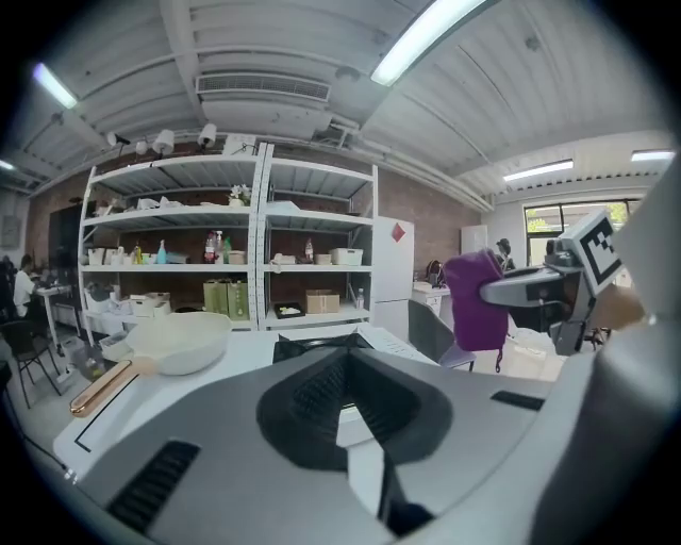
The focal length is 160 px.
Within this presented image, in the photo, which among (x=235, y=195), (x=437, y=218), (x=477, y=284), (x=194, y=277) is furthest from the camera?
(x=437, y=218)

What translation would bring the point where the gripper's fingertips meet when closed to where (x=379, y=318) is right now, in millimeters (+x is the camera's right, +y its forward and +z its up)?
(355, 1466, -422)

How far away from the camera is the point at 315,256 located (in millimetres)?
1351

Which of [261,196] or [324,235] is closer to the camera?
[261,196]

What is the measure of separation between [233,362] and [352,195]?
193.6 centimetres

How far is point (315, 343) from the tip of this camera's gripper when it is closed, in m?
0.279

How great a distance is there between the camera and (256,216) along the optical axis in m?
1.066

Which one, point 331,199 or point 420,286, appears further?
point 420,286

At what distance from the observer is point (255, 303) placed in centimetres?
109.5

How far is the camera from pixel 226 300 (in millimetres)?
1030

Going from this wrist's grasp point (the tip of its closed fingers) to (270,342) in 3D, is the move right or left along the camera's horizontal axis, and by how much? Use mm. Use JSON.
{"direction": "left", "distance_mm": 181}

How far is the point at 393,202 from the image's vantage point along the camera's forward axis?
2308 mm

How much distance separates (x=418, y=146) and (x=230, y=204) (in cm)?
272.4

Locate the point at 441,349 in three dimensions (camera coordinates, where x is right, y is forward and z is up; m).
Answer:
(0.604, 0.853, -0.482)

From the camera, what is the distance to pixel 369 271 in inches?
56.67

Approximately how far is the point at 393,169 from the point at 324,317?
7.746 ft

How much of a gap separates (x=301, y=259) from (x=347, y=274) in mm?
820

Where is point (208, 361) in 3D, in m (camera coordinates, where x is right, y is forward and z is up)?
(-0.329, 0.292, -0.218)

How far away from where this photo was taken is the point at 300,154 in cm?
175.2

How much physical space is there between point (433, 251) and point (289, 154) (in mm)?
2749

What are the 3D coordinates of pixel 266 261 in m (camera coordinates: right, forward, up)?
(-0.809, 1.597, 0.112)

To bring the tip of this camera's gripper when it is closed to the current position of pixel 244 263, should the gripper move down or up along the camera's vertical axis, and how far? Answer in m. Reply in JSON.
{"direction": "up", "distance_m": 0.117}

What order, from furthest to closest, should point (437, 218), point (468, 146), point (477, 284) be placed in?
1. point (437, 218)
2. point (468, 146)
3. point (477, 284)

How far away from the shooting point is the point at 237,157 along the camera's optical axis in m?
0.958

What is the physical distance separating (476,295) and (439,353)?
0.947 m

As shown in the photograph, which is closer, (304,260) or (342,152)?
(304,260)

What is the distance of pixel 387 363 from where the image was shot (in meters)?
0.081
